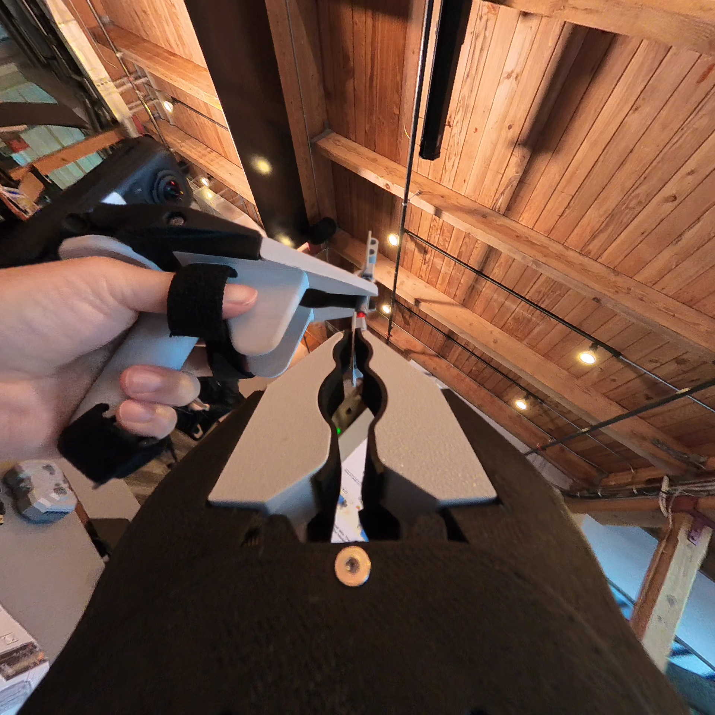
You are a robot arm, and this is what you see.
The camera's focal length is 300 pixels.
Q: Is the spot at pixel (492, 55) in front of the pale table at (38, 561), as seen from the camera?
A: no
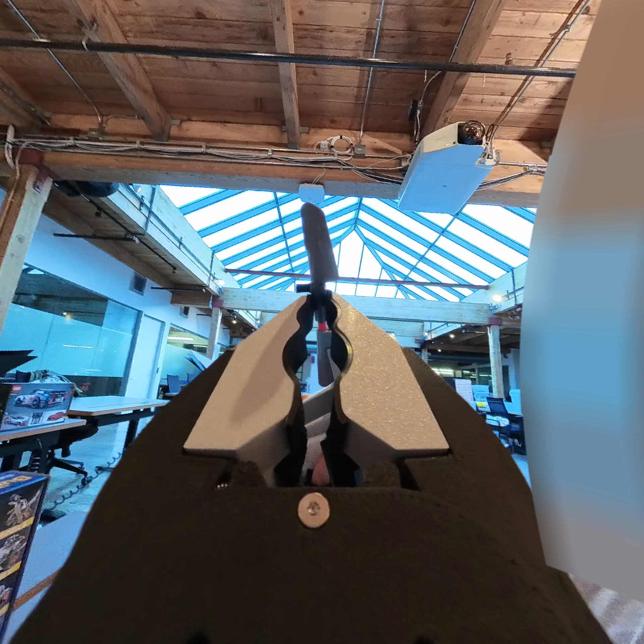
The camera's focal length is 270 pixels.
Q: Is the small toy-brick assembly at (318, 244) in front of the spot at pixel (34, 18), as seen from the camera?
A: yes
